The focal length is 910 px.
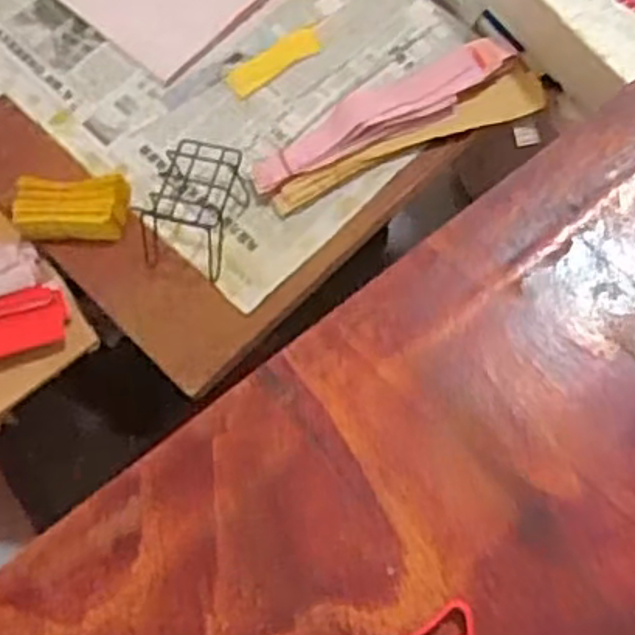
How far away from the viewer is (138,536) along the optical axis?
46.7 cm

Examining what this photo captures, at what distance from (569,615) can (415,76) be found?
1.978 ft

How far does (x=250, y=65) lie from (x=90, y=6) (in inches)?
7.88

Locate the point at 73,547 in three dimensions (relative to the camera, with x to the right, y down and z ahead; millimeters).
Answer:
(-118, 113, 472)

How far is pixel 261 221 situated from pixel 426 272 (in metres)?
0.438

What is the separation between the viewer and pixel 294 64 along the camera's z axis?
3.146ft

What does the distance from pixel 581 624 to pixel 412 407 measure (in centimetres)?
13.2

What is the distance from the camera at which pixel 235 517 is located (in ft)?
1.520

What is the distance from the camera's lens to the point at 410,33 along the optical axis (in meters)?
0.946

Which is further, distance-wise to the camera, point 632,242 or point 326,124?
point 326,124

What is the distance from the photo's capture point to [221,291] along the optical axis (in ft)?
2.899

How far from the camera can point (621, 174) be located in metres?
0.477

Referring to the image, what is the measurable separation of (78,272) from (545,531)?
61.4cm

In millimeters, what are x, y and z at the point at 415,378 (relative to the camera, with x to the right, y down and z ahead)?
(51, 31, 468)

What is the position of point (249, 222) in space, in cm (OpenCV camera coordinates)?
(-6.5, -9.4, 90.3)

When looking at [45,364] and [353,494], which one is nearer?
[353,494]

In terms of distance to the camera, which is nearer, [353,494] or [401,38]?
[353,494]

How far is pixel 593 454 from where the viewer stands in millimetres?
441

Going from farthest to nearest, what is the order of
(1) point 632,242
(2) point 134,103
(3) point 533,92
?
(2) point 134,103
(3) point 533,92
(1) point 632,242

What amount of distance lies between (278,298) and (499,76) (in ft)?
1.017

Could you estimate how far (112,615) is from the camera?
0.458 meters

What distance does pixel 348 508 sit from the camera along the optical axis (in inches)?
17.82

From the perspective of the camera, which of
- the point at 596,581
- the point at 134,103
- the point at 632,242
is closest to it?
the point at 596,581
